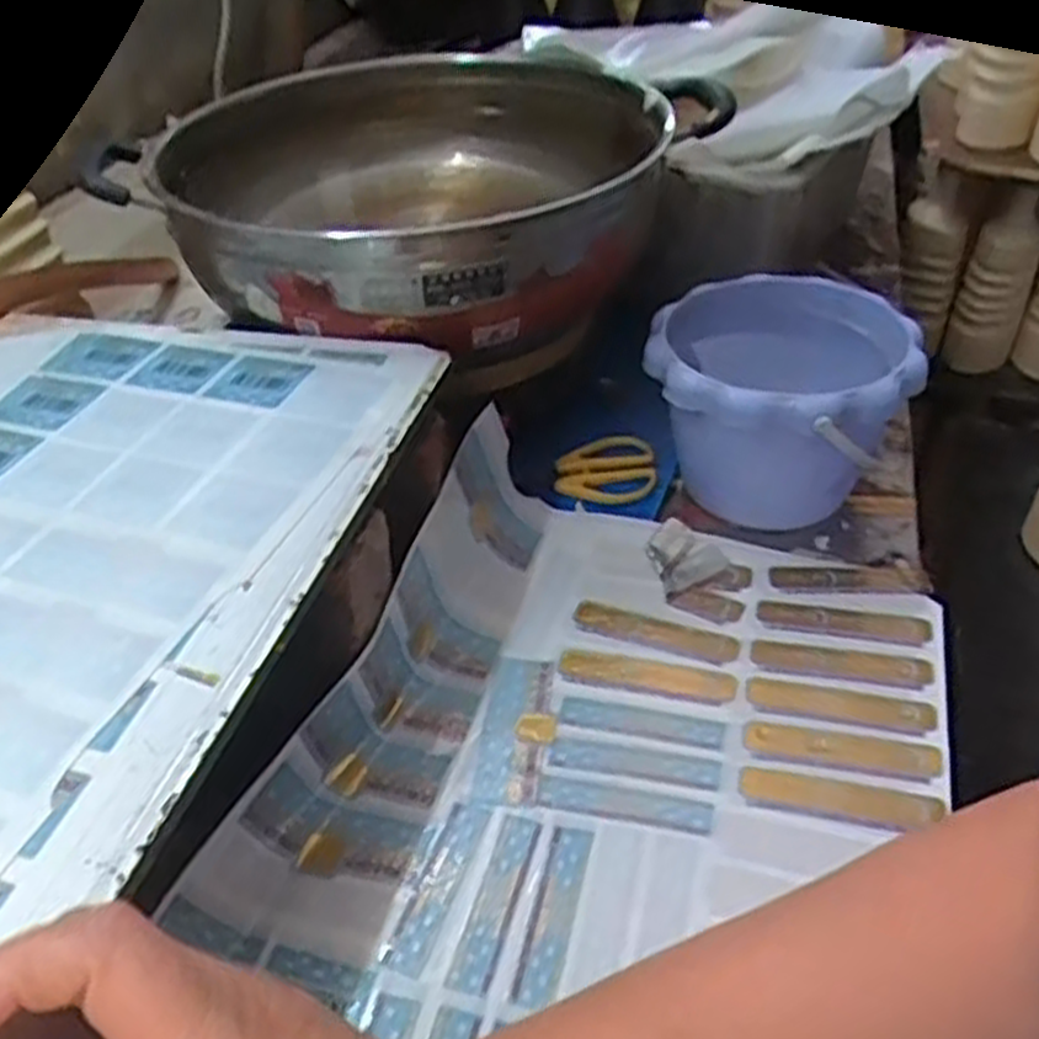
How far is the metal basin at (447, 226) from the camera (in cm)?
63.0
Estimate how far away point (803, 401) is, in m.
0.549
